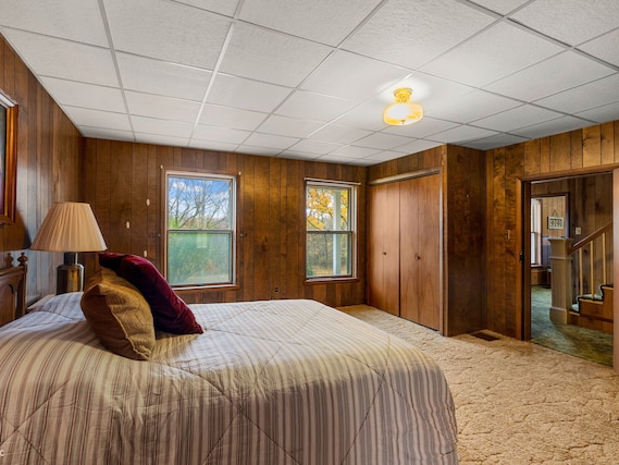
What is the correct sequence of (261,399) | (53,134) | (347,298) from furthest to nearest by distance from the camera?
(347,298), (53,134), (261,399)

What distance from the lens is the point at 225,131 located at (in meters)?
3.47

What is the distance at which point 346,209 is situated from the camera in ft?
17.6

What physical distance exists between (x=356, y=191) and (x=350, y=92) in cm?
290

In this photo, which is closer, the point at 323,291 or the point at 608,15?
the point at 608,15

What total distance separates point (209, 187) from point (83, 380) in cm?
359

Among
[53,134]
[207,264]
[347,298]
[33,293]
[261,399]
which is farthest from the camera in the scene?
[347,298]

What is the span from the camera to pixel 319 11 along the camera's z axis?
1584 millimetres

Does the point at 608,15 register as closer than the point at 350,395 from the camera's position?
No

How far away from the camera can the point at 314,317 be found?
2.01 meters

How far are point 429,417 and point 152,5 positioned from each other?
7.57 ft

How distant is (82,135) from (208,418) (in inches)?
149

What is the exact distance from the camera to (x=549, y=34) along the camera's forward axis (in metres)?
1.76

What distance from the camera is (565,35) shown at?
177cm

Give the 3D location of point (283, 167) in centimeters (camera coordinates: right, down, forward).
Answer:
(-39, -97, 473)

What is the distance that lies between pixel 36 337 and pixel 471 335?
415 centimetres

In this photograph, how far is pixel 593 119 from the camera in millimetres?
3004

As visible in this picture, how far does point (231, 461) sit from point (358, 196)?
458 centimetres

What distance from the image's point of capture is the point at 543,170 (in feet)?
11.7

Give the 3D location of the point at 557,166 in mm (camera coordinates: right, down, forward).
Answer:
(2636, -706, 3457)

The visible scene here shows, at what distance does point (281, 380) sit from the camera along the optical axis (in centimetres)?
123

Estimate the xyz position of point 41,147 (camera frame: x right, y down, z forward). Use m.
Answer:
(-2.05, -0.65, 2.39)
